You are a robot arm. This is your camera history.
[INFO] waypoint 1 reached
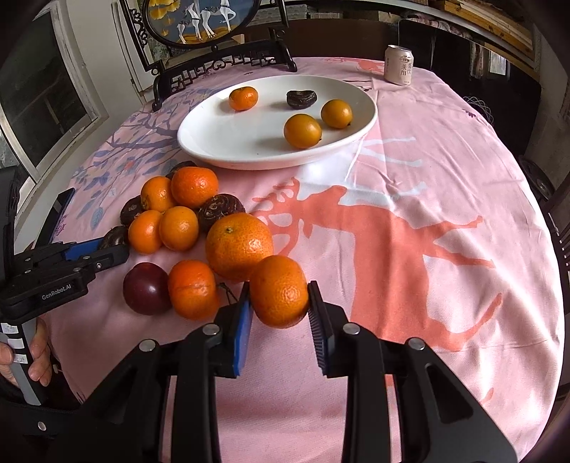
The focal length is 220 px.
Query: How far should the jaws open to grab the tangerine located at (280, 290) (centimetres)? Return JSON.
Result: {"value_cm": 2.8}
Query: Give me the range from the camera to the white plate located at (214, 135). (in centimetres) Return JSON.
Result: {"value_cm": 26.3}
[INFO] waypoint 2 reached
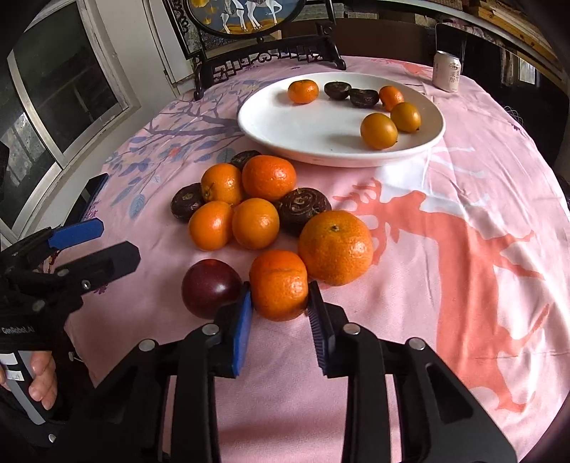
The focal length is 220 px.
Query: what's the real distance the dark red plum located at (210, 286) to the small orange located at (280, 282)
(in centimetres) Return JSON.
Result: {"value_cm": 4.1}
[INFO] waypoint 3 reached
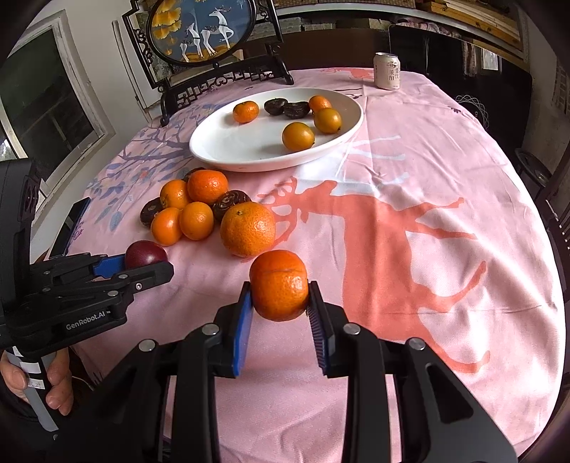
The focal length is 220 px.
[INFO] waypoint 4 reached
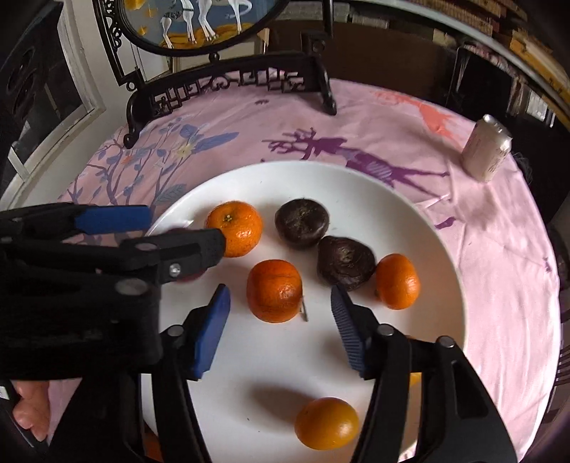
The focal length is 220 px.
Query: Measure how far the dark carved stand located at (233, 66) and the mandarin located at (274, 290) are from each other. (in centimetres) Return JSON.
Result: {"value_cm": 36.6}
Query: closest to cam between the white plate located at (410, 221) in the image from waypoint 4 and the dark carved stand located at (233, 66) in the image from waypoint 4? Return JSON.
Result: {"value": "white plate"}
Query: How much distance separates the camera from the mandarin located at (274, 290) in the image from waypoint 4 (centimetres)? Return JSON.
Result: {"value_cm": 12.0}
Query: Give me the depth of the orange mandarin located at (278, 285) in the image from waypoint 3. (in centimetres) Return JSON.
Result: {"value_cm": 10.6}
